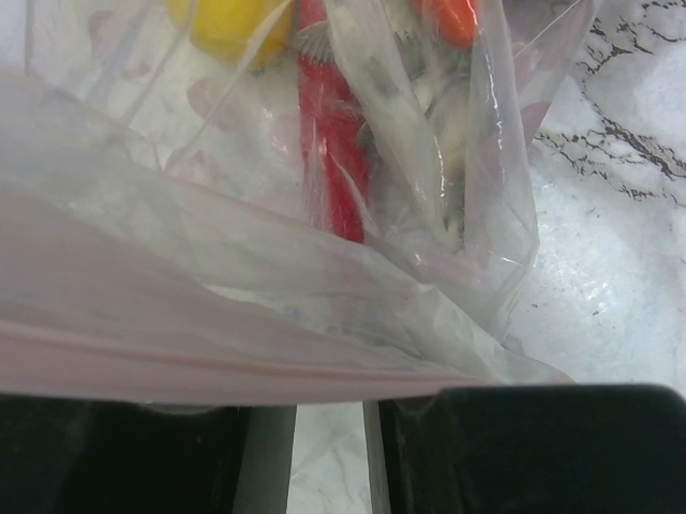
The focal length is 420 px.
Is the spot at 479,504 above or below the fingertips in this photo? The spot at 479,504 appears below the fingertips in the photo.
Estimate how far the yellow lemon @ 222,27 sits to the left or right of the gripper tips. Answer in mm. Approximately 46 mm to the left.
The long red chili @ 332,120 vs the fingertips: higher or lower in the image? The long red chili @ 332,120 is higher in the image.
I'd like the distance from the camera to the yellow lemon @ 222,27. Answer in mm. It's roughly 178 mm from the lens.
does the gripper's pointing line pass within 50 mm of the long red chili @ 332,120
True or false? true
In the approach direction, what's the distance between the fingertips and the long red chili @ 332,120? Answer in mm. Roughly 70 mm ahead of the tips.
